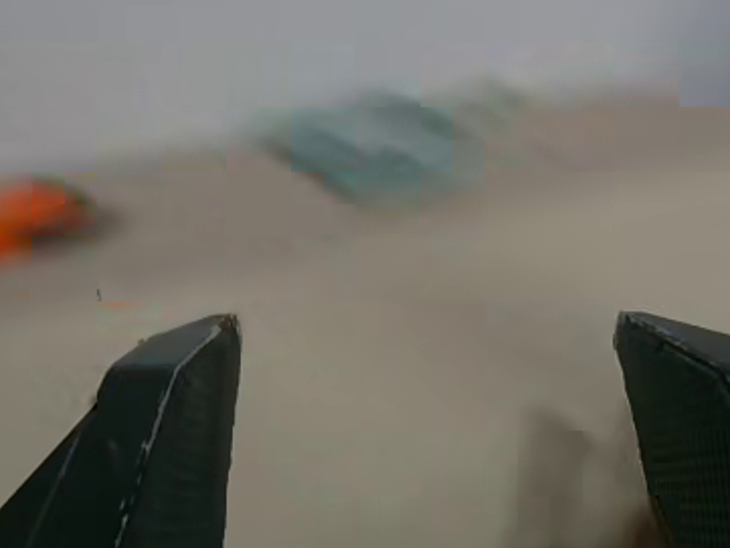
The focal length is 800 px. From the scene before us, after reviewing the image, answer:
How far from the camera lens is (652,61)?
844 millimetres

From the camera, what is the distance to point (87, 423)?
7.2 cm

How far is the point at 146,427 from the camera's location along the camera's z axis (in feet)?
0.231

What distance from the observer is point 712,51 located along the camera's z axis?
890 mm

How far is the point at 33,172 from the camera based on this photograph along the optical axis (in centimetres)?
52.9

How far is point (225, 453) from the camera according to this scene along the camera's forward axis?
90mm

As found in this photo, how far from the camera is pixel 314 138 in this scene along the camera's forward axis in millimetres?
593

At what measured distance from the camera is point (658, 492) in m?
0.093
